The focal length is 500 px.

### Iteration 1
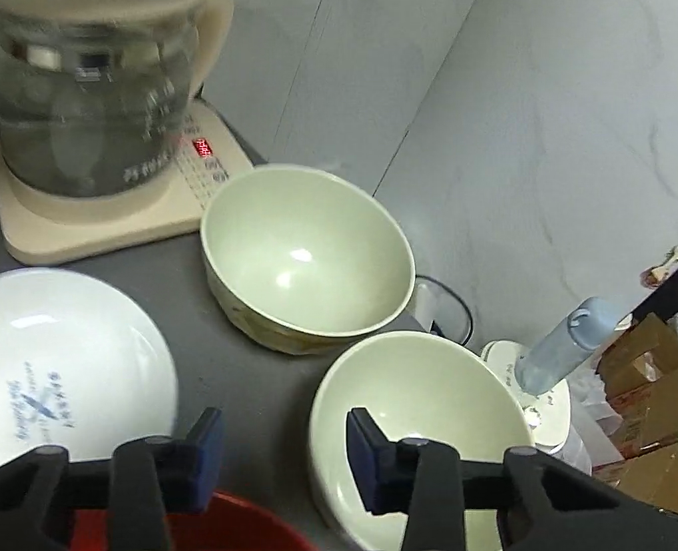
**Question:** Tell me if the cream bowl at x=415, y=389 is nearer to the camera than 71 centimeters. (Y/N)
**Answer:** Y


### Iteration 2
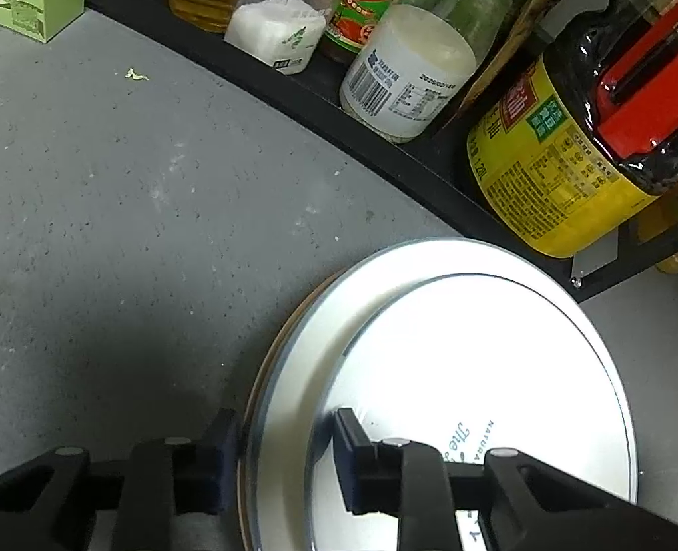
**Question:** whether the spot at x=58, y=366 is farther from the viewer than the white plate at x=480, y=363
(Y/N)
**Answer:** N

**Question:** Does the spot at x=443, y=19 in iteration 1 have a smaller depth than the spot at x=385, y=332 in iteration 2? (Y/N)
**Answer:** N

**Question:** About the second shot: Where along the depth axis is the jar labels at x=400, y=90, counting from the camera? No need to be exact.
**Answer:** 24 centimeters

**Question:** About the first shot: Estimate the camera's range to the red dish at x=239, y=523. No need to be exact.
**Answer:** 20 centimeters

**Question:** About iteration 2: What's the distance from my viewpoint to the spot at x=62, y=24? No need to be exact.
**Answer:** 22 centimeters

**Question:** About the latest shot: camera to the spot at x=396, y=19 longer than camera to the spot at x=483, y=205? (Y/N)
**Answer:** N

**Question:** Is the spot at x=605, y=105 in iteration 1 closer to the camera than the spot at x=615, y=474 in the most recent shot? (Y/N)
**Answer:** N

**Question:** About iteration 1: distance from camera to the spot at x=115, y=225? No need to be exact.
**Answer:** 33 centimeters

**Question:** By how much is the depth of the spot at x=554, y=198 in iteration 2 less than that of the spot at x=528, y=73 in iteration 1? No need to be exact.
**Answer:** 54 centimeters

